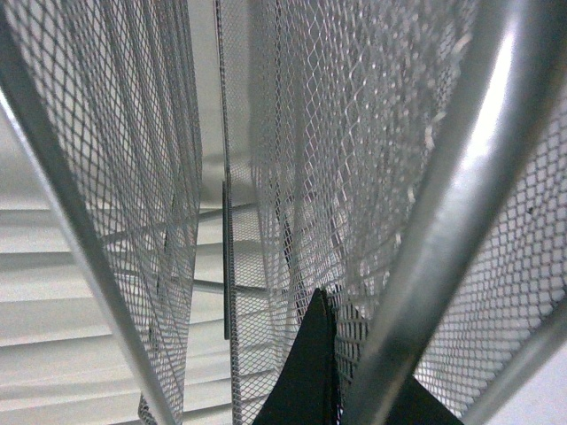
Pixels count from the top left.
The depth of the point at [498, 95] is 6.9 centimetres.
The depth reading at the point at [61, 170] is 9.0 centimetres.
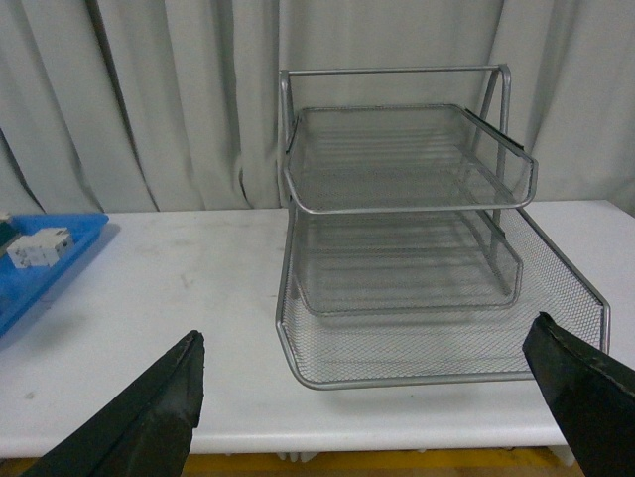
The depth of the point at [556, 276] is 34.0 centimetres.
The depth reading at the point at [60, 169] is 68.0 centimetres.
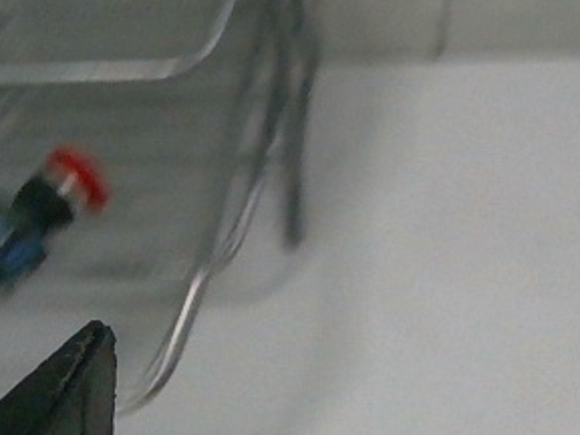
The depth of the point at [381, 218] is 54.6 centimetres.
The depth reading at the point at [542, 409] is 41.0 centimetres.
